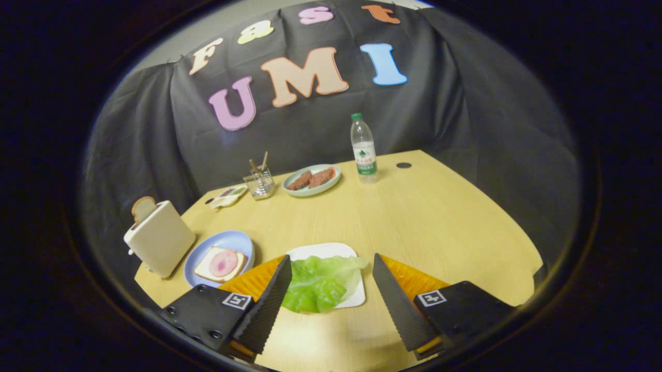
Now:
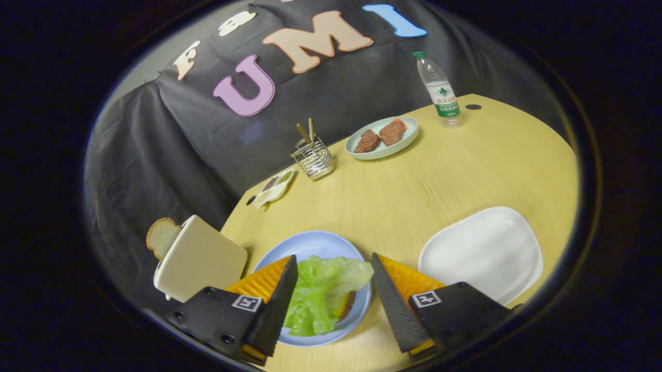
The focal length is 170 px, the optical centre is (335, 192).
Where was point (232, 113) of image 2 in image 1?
[217, 123]
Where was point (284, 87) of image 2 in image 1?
[262, 114]
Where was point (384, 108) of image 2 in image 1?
[333, 153]
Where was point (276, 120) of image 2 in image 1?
[248, 140]
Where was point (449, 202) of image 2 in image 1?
[317, 235]
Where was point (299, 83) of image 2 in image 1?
[274, 115]
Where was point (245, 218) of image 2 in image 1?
[201, 213]
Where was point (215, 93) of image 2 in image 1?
[210, 100]
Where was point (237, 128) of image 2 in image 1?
[217, 137]
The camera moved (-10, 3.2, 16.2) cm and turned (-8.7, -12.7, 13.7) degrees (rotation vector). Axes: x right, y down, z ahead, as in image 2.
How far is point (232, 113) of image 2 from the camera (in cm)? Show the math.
Match in image 1: (217, 123)
Lens distortion: too large to triangulate
Depth ~ 63.4 cm
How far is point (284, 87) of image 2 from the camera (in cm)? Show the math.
Match in image 1: (262, 114)
Lens distortion: too large to triangulate
Depth ~ 56.7 cm
